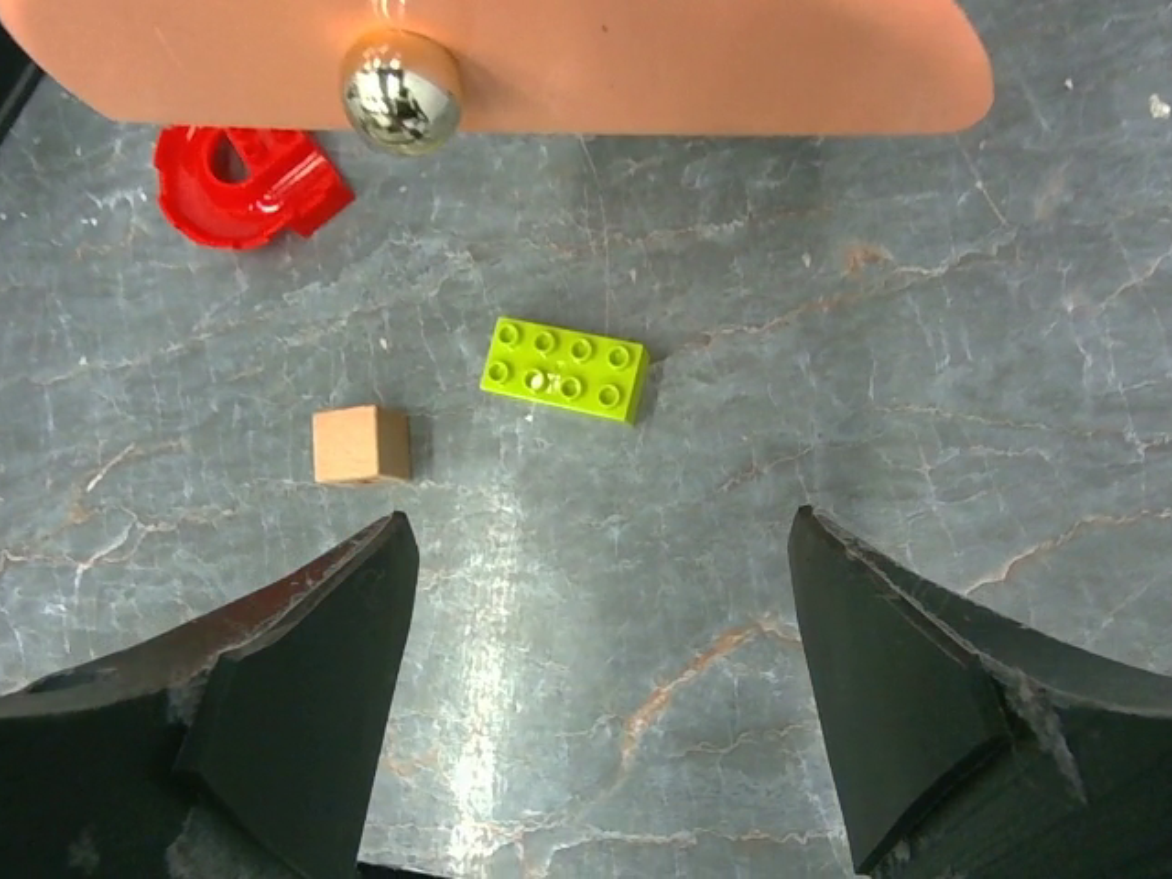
<question>width of the green brick? Tell me briefly.</question>
<answer>3.1 centimetres or so.</answer>
<question>Estimate the wooden cube's real width, not how big it looks in the image. Tell me briefly.</question>
<answer>Looks like 3.8 centimetres.</answer>
<question>What length does the green brick have? Tell me briefly.</question>
<answer>around 6.6 centimetres</answer>
<question>From the wooden cube at <358, 434>, how far is the green brick at <572, 370>? Tell me briefly.</question>
<answer>About 9.2 centimetres apart.</answer>
